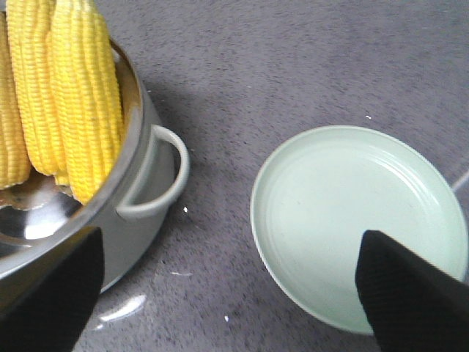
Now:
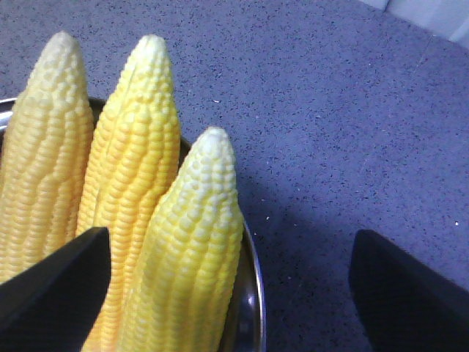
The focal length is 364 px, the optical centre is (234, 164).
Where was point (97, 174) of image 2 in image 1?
[14, 29]
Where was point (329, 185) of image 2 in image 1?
[201, 66]
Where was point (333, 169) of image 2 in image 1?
[201, 56]
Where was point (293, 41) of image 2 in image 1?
out of view
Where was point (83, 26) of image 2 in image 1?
out of view
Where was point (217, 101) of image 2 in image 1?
hidden
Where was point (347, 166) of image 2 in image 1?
[210, 52]
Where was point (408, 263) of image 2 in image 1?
on the gripper
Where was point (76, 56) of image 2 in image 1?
out of view
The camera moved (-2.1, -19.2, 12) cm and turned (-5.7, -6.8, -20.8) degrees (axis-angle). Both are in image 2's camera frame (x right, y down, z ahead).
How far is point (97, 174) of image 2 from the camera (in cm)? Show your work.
Same point in image 1: (14, 29)
Lens distortion: small
With the camera's turn undone = (14, 29) rotated by (5.7, 6.8, 20.8) degrees = (126, -67)
Parallax in y = -67 - 174 = -241 px
Pixels from centre = -67 - 164 = -231 px
Depth = (focal length · move down - pixels from centre · move ahead) / parallax = (364 · (-19.2) - (-231) · 12) / (-241) = (-6988.8 - (-2772)) / (-241) = -4216.8 / (-241) = 17.5 cm
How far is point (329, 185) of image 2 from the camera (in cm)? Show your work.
Same point in image 1: (201, 66)
Lens distortion: small
With the camera's turn undone = (201, 66) rotated by (5.7, 6.8, 20.8) degrees = (288, 29)
Parallax in y = 29 - 185 = -156 px
Pixels from centre = 29 - 164 = -135 px
Depth = (focal length · move down - pixels from centre · move ahead) / parallax = (364 · (-19.2) - (-135) · 12) / (-156) = (-6988.8 - (-1620)) / (-156) = -5368.8 / (-156) = 34.4 cm
